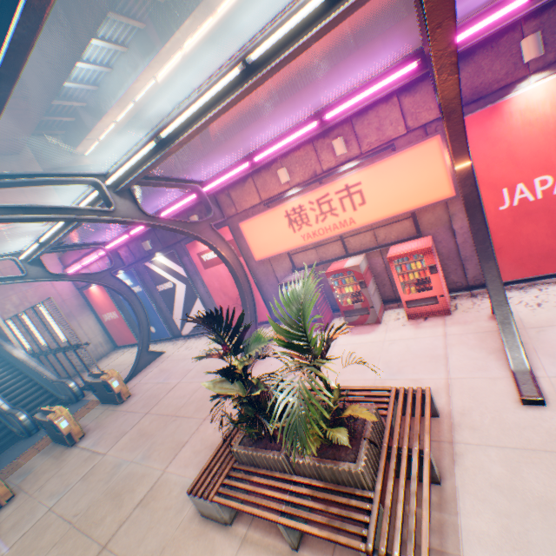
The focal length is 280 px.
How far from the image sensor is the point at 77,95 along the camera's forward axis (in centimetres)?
1727

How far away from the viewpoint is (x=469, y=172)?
18.8ft

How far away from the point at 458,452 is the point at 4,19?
7.52 metres

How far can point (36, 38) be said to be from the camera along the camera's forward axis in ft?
8.47

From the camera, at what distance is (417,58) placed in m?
5.78

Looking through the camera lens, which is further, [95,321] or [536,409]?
[95,321]

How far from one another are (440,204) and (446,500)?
6584 mm

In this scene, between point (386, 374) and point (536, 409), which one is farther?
point (386, 374)

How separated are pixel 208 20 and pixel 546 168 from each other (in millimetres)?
15648

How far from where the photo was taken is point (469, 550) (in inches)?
129

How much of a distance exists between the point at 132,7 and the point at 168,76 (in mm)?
3496

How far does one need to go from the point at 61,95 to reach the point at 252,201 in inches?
621

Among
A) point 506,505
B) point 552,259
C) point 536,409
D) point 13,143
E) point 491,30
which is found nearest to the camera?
point 506,505

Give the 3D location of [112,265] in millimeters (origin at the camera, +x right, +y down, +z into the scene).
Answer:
(-8013, -610, 13461)

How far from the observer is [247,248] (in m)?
11.0

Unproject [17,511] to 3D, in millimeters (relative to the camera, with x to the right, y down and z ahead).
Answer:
(-6990, 6267, 7469)

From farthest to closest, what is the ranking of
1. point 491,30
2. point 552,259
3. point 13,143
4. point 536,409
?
point 13,143
point 552,259
point 491,30
point 536,409

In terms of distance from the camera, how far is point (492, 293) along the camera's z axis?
233 inches

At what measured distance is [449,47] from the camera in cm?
359

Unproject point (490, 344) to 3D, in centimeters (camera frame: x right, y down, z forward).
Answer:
(459, 144, 601)

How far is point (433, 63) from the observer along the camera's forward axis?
3824mm

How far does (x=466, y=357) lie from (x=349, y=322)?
11.6ft

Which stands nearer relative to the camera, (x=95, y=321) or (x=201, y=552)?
(x=201, y=552)
